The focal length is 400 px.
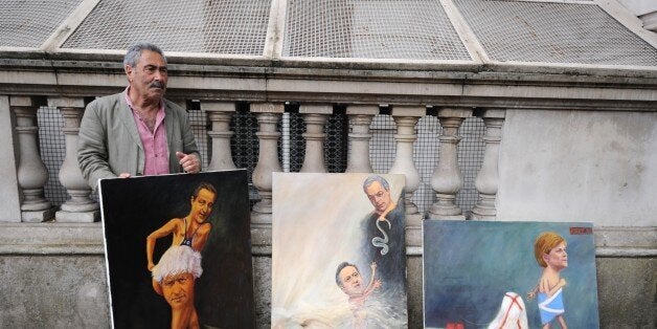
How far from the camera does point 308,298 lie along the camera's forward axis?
252 centimetres

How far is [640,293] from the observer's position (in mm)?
2801

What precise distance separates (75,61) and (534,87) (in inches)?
110

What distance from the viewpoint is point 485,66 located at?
249 centimetres

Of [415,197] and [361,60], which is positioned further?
[415,197]

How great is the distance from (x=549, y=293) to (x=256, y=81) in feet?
7.72

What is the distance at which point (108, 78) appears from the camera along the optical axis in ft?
7.76

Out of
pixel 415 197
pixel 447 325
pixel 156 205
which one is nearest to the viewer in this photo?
pixel 156 205

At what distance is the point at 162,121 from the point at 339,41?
47.5 inches

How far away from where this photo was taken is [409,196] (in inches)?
109

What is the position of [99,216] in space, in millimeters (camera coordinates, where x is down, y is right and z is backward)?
(346, -1528, -2652)

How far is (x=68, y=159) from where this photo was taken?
251cm

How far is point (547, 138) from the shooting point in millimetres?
2660

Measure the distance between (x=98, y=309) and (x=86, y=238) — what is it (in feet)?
1.55

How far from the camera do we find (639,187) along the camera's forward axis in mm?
2768

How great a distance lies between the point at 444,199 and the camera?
9.06 ft

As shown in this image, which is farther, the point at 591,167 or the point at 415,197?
the point at 415,197

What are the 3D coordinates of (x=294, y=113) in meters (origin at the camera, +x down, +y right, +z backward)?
(-0.36, -0.24, -2.83)

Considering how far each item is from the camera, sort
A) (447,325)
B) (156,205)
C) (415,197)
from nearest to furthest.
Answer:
1. (156,205)
2. (447,325)
3. (415,197)

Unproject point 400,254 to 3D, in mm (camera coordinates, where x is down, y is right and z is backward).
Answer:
(583, 467, -2588)

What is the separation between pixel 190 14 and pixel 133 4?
0.41 metres

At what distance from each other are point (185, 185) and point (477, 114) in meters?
1.92
